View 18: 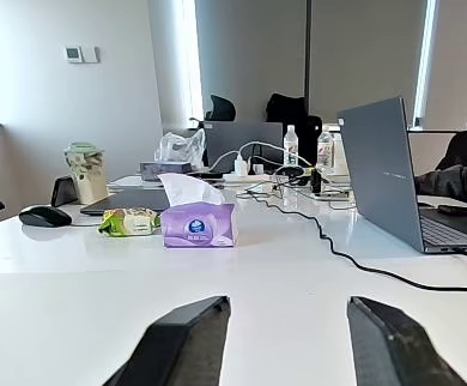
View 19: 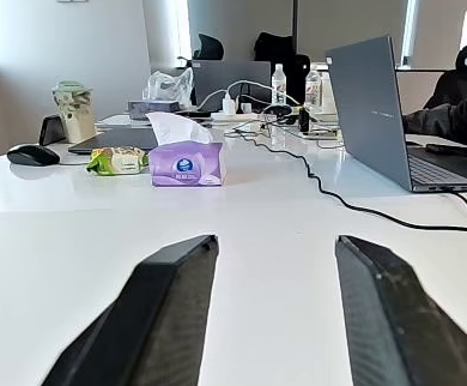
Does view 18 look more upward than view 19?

Yes

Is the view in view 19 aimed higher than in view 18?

No

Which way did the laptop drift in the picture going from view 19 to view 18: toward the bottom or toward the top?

Toward the bottom

